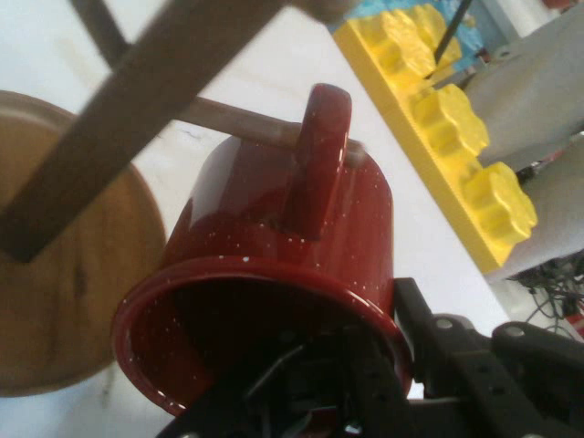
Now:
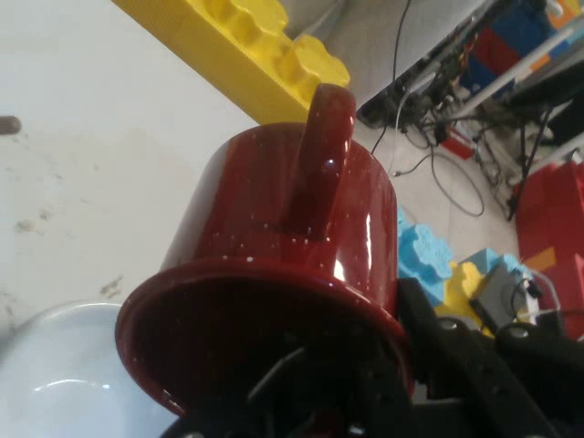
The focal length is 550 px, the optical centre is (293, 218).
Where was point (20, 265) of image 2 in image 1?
hidden
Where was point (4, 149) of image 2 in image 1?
hidden
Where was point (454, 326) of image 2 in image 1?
on the gripper
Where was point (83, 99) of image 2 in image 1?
hidden
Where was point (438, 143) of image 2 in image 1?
[564, 317]
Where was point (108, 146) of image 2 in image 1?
hidden
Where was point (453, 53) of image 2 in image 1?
out of view
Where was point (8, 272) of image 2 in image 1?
hidden
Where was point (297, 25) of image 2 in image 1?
[492, 151]
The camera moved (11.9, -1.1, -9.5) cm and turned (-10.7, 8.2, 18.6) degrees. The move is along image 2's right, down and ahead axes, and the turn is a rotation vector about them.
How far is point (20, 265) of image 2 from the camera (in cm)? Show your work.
Same point in image 1: hidden, so can't triangulate
Depth by eye ≈ 41.4 cm
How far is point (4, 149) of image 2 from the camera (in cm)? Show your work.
Same point in image 1: hidden, so can't triangulate
Depth by eye ≈ 45.6 cm
